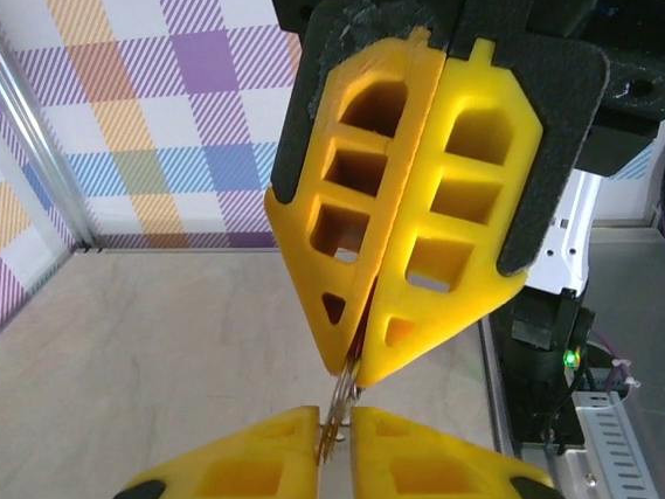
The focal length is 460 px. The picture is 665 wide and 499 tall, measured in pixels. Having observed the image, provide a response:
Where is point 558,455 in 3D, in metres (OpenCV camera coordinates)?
(0.222, 0.203, 0.444)

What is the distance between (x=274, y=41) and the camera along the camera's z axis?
66.9 centimetres

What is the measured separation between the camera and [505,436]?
0.471 meters

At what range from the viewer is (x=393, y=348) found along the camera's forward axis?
0.278 ft

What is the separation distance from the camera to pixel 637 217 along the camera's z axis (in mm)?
732

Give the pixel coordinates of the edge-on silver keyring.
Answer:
(344, 400)

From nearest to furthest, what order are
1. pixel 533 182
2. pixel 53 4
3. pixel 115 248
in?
pixel 533 182 < pixel 53 4 < pixel 115 248

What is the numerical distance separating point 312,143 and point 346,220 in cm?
1.6

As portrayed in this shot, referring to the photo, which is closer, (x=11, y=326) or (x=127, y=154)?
(x=11, y=326)

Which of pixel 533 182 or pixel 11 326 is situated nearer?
pixel 533 182

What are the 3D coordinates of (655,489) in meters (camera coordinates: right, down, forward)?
(0.297, 0.221, 0.415)

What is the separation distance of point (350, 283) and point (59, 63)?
838 millimetres

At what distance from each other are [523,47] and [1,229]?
885mm

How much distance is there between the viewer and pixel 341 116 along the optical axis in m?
0.084

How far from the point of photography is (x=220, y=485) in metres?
0.070

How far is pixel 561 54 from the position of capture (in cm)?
7.4

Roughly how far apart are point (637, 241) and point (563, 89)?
2.499 feet

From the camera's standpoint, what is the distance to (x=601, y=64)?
0.073m
